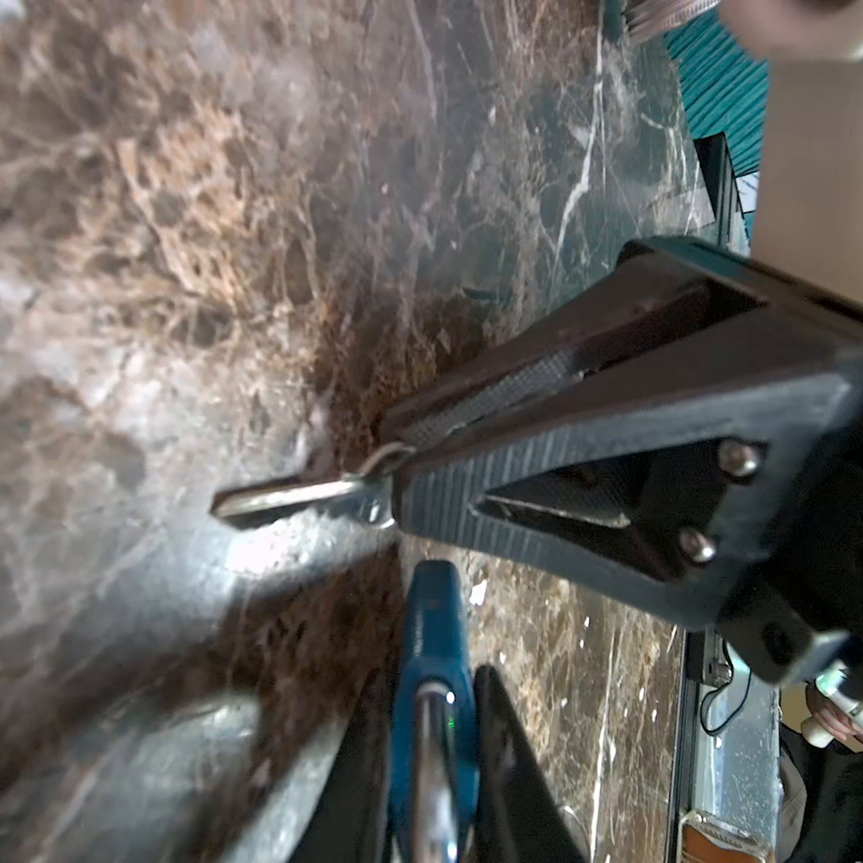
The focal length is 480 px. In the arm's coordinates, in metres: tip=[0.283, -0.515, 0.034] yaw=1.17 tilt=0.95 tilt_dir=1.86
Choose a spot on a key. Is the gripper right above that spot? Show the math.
Key: pixel (293, 497)
Going straight down, the gripper lands at: (369, 670)
Error right in the image ~ -0.020 m
Error up in the image ~ 0.036 m
Image right, in the arm's axes = (cos(yaw), sin(yaw)) = (cos(1.17), sin(1.17)) = (0.390, 0.921)
Image up, in the arm's axes = (-sin(yaw), cos(yaw)) = (-0.921, 0.390)
Move = error right * image right + error up * image up = -0.020 * (0.390, 0.921) + 0.036 * (-0.921, 0.390) = (-0.041, -0.004) m
Target = tip + move = (0.283, -0.515) + (-0.041, -0.004) = (0.242, -0.519) m
Distance to move = sqrt((-0.041)**2 + (-0.004)**2) = 0.041 m
Lined up (within 0.02 m)? 0.041 >= 0.02, so no
